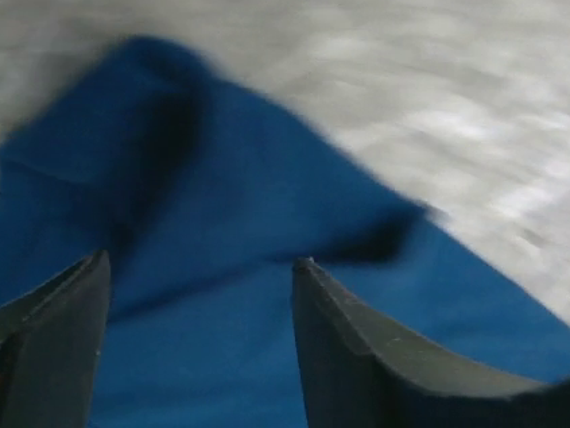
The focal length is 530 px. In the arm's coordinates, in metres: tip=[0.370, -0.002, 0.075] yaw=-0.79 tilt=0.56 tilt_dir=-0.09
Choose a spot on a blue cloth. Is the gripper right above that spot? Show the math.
Blue cloth: at (161, 164)
Where the gripper would land: (139, 182)
Gap right in the image ≈ 0.008 m
Gap up in the image ≈ 0.006 m
Image right, in the arm's axes = (cos(yaw), sin(yaw)) = (cos(-0.79), sin(-0.79)) = (0.704, -0.710)
Image up, in the arm's axes = (-sin(yaw), cos(yaw)) = (0.710, 0.704)
Move = gap right × image right + gap up × image up = 0.008 × (0.704, -0.710) + 0.006 × (0.710, 0.704) = (0.010, -0.001) m
Target = tip + move = (0.370, -0.002) + (0.010, -0.001) = (0.380, -0.003) m
Length of the move = √(0.010² + (-0.001)²) = 0.010 m
Lined up (within 0.02 m)? 0.010 < 0.02, so yes
